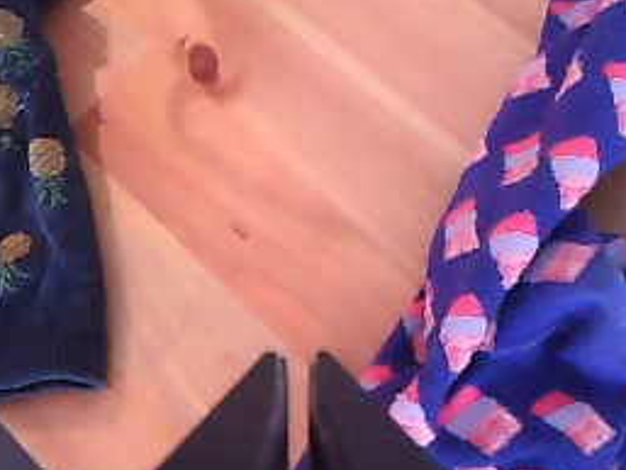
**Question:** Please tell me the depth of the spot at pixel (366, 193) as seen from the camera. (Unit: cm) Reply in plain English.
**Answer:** The spot at pixel (366, 193) sits 38.8cm from the camera.

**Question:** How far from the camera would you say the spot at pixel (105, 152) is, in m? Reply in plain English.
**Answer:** The spot at pixel (105, 152) lies at roughly 0.406m from the camera.

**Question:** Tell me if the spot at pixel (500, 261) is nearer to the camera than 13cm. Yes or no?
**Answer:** no

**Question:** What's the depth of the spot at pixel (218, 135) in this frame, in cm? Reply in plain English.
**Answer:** Measured from the camera, the spot at pixel (218, 135) is 40.2cm away.

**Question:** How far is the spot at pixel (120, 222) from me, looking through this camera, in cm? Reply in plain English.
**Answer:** The spot at pixel (120, 222) lies at roughly 39.7cm from the camera.

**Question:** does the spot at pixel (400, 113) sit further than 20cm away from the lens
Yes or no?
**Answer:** yes

